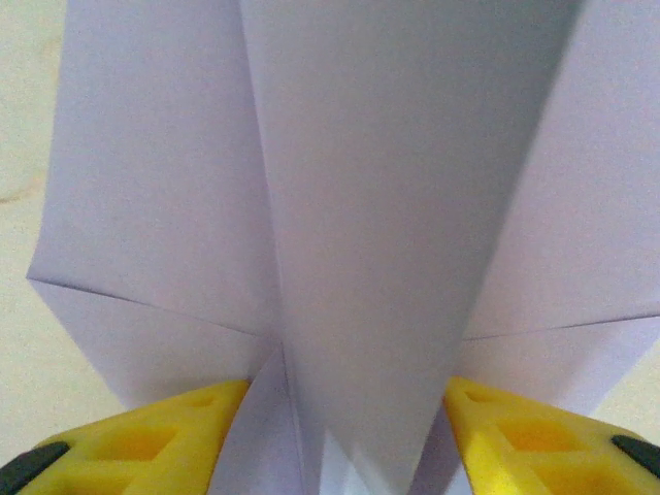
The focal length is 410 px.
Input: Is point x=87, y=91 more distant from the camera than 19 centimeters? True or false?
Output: false
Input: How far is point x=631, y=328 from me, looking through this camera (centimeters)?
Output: 10 centimeters
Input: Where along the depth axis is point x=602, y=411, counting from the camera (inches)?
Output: 4 inches
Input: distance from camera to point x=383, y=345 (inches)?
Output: 3 inches
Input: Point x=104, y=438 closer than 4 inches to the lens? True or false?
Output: true
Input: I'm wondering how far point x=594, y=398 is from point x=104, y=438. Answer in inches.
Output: 4 inches
